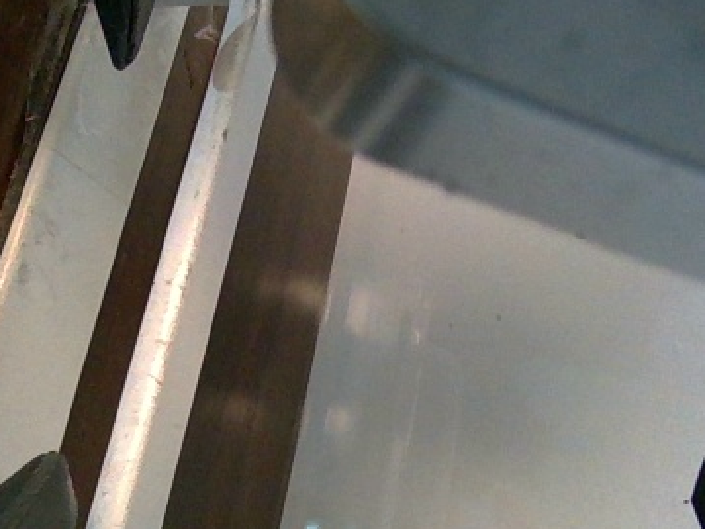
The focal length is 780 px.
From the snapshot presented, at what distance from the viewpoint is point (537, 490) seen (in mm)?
261

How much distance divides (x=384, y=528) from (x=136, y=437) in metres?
0.17

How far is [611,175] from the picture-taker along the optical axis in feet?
0.37

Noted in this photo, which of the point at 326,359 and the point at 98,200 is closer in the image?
the point at 98,200

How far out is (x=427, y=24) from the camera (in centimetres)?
11.3

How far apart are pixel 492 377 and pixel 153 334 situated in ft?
0.58

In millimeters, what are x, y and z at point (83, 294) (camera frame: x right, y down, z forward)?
(-52, 6, 149)

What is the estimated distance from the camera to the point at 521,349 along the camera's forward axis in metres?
0.28

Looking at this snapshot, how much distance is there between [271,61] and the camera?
15.8cm

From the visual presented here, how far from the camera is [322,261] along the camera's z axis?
30.5 cm

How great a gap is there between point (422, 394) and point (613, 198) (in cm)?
17.9

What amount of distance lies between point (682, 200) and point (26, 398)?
0.365ft

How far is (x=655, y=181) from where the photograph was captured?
11.2 centimetres

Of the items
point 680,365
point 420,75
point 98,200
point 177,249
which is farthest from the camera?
point 680,365

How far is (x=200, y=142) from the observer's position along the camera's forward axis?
14.3 centimetres

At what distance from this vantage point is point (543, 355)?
0.28 m

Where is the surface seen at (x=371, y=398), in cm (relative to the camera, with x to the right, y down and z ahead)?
(0.7, 5.0, 29.1)

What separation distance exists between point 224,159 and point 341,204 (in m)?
0.18

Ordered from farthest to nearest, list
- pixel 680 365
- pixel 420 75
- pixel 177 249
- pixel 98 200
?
pixel 680 365
pixel 98 200
pixel 177 249
pixel 420 75

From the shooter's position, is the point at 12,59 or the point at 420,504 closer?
the point at 12,59

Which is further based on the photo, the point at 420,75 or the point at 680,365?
the point at 680,365

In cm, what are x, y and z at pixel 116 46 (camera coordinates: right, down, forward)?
(-3.7, -3.4, 12.4)

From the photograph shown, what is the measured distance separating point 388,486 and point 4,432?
17.0 cm
